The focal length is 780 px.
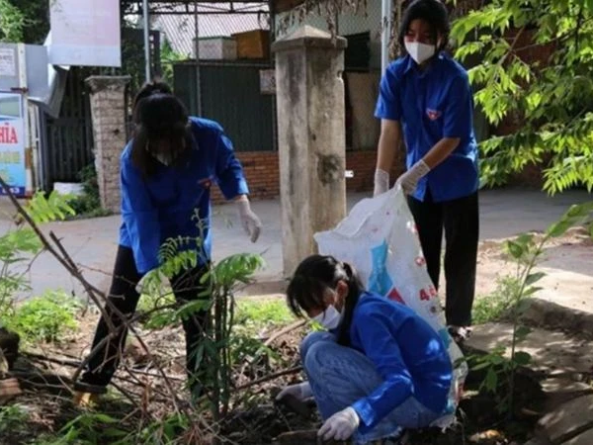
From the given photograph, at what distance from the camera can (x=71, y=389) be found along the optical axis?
10.5ft

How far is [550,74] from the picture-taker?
378 cm

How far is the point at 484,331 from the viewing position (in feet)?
11.7

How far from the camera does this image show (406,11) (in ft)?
11.1

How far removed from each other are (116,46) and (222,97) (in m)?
1.73

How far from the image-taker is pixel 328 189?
17.6 feet

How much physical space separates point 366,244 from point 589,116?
1.27 meters

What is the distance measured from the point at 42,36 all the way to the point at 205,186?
11708 millimetres

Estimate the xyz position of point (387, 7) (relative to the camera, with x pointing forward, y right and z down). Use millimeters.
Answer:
(5996, 710, -1670)

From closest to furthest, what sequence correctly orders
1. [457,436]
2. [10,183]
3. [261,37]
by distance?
[457,436]
[10,183]
[261,37]

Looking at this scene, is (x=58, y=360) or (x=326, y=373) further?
(x=58, y=360)

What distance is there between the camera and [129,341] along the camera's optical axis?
387 cm

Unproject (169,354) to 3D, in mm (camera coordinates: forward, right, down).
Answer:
(3763, -610, 635)

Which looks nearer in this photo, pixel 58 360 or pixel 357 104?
pixel 58 360

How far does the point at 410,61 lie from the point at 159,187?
1.21 metres

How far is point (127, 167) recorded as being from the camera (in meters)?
3.14

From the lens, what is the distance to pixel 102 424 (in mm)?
2921

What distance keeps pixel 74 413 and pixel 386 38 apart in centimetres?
383

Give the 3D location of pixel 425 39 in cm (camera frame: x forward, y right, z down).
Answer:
(325, 54, -77)

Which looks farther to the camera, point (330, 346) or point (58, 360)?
point (58, 360)

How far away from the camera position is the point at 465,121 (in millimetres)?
3233

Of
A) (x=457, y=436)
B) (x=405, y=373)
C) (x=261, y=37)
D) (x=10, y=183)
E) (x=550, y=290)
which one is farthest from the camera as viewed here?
(x=261, y=37)

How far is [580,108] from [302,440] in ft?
7.16
